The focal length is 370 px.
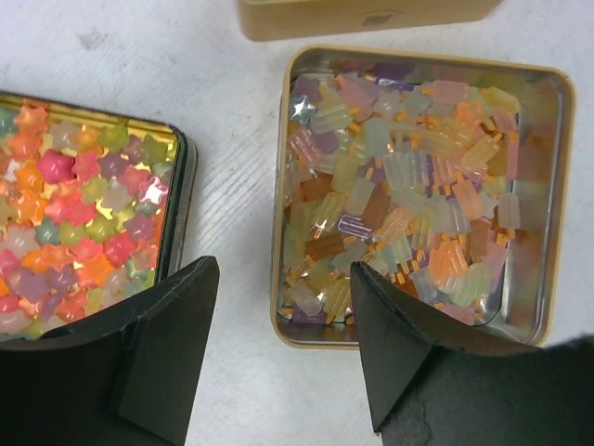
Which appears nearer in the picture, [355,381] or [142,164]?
[142,164]

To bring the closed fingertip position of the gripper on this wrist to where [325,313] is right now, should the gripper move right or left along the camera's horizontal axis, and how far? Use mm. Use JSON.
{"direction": "right", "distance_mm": 27}

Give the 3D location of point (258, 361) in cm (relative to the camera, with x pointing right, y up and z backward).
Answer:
(-2.8, -10.3, -27.8)

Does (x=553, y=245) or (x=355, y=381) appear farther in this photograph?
(x=355, y=381)

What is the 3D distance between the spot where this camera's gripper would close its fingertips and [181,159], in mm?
110

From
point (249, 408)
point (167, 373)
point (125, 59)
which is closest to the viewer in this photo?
point (167, 373)

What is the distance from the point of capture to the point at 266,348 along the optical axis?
0.278 m

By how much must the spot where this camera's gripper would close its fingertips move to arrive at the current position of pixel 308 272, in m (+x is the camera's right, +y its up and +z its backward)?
(0.015, -0.016, -0.113)

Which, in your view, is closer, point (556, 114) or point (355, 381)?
point (556, 114)

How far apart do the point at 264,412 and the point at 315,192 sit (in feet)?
0.569

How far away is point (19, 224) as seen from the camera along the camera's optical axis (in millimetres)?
248

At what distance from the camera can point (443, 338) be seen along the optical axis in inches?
2.89

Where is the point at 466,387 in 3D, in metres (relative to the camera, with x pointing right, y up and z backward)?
(0.024, -0.022, -0.051)

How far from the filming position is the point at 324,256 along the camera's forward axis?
261 millimetres

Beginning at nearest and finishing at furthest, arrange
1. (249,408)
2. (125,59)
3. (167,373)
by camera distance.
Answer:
(167,373) → (125,59) → (249,408)

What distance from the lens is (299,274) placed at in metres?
0.263

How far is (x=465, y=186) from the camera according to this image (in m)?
0.266

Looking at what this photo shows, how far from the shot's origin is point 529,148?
0.857 feet

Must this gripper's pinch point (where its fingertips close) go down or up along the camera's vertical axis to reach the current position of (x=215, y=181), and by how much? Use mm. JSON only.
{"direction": "up", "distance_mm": 50}

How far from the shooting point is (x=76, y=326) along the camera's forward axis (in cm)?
8.0

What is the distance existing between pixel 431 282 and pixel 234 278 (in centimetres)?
14.7

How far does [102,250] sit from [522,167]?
1.010ft

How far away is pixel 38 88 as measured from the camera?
0.252m

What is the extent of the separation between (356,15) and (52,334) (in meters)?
0.251

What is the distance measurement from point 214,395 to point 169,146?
0.617 feet

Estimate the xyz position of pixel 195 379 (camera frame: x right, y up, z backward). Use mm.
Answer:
(-34, -52, -124)

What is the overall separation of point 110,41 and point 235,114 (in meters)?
0.100
